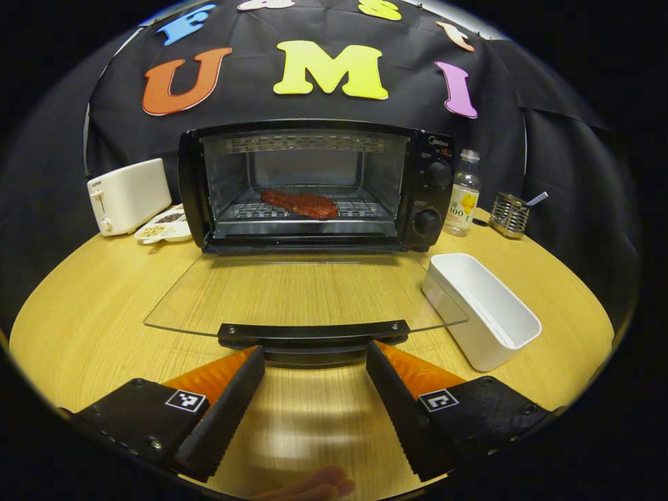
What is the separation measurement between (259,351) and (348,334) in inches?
2.39

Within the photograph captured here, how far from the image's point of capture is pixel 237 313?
19.0cm

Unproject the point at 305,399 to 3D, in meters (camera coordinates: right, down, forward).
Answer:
(-0.018, 0.120, 0.123)

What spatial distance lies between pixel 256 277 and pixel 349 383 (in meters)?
0.17

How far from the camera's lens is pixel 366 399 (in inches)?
4.96

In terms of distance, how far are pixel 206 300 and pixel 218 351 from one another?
0.244 ft

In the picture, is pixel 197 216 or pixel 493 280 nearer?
pixel 493 280

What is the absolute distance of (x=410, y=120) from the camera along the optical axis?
1.659 ft

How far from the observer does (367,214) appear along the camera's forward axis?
0.975ft

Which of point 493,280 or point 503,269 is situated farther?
point 503,269

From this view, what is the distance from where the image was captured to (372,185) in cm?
36.4

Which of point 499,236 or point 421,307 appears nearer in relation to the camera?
point 421,307

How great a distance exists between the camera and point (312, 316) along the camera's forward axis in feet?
0.65

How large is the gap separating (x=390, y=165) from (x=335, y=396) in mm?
299

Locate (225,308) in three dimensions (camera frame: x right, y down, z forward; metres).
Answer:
(-0.106, 0.065, 0.194)

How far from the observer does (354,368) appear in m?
0.15

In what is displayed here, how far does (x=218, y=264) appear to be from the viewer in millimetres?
260

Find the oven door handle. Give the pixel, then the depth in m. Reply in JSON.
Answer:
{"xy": [313, 335], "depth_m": 0.137}
